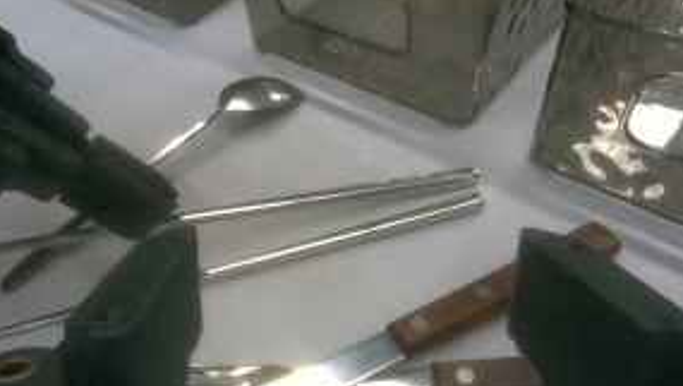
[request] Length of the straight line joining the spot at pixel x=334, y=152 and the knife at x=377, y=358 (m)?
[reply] 0.117
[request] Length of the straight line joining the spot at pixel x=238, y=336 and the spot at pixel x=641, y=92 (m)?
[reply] 0.174
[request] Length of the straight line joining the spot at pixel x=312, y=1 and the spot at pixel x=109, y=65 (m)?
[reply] 0.147
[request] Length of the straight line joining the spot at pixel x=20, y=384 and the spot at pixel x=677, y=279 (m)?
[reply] 0.222
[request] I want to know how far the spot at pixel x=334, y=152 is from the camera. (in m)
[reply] 0.265
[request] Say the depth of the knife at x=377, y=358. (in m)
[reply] 0.180
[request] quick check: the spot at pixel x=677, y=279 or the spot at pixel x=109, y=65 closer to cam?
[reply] spot at pixel x=677, y=279
